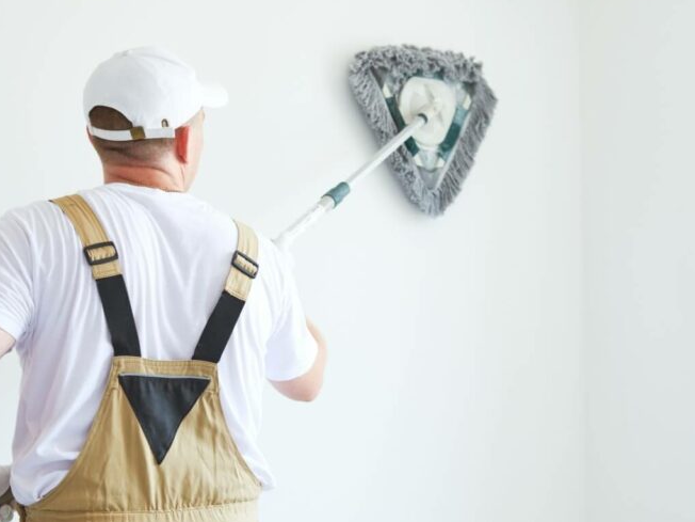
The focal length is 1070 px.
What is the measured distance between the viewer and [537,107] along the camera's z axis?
247cm

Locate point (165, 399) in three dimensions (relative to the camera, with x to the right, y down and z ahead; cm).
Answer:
(-21, 16, 122)

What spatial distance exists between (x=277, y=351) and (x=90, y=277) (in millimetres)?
349

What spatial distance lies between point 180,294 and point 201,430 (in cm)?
16

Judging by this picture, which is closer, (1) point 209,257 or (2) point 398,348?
(1) point 209,257

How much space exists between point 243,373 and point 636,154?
1394 mm

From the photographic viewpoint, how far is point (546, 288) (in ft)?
7.94

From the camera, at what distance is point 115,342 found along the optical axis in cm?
120

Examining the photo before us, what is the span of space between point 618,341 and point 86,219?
150 centimetres

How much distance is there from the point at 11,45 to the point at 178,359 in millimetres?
808

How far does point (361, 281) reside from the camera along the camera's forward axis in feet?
7.04

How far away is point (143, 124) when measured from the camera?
1.31 metres

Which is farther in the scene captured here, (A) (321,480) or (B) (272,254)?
(A) (321,480)

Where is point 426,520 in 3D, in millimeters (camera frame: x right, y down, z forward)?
(163, 530, 2176)

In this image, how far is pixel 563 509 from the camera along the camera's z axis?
7.79ft

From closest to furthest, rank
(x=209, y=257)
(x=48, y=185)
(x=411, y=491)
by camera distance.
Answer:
1. (x=209, y=257)
2. (x=48, y=185)
3. (x=411, y=491)

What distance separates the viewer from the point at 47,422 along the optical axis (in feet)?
3.92

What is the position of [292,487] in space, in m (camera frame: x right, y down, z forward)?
(-0.10, 0.43, 2.01)

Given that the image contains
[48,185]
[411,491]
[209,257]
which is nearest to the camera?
[209,257]

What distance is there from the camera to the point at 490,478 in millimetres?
2274

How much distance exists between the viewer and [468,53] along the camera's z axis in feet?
7.78

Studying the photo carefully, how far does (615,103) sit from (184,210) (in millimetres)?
1453

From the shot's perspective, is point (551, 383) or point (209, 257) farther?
point (551, 383)
